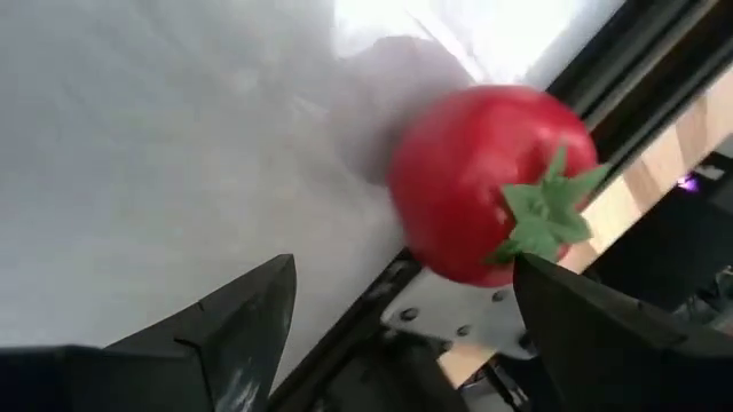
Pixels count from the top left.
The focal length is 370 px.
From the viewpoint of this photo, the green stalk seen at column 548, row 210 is 11.6 centimeters away.
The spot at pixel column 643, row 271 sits 106.3 centimeters from the camera.
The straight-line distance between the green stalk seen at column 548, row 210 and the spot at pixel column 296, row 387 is 16.8 centimeters.
